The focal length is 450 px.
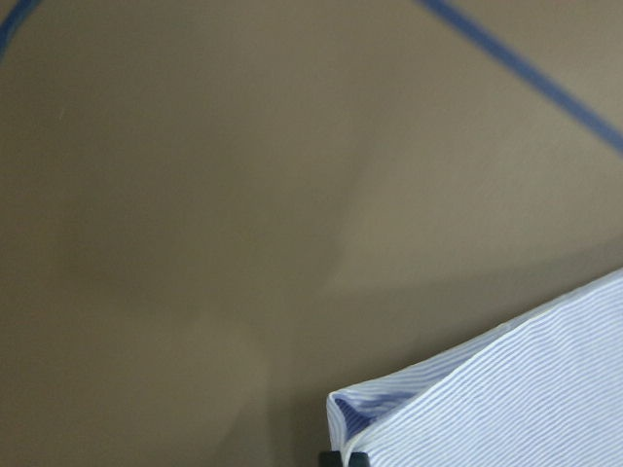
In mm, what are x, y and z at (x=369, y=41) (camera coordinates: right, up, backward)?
(27, 93, -217)

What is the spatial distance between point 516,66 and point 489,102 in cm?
2.4

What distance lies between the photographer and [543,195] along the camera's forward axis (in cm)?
22.6

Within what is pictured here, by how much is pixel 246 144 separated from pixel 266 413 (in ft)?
0.40

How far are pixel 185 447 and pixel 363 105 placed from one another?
0.17 m

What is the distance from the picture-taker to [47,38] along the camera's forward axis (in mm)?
197

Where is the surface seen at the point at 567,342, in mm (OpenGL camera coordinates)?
(110, -46, -195)

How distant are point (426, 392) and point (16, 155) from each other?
0.20 m

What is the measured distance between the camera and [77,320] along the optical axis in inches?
7.68

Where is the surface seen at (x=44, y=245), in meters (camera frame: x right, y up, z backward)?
(-0.115, -0.004, -0.194)

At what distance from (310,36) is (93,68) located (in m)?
0.10

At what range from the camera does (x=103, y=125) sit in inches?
7.85

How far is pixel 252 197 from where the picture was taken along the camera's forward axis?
207mm

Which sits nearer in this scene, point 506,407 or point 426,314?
point 506,407

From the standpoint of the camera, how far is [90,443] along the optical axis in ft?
0.64

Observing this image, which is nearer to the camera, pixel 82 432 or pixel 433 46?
pixel 82 432

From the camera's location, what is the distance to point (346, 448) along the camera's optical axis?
0.16m

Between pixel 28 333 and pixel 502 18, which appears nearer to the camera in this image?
pixel 28 333

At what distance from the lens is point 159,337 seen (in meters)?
0.20

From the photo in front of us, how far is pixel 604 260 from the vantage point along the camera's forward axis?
0.750 ft

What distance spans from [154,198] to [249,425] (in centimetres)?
11.0
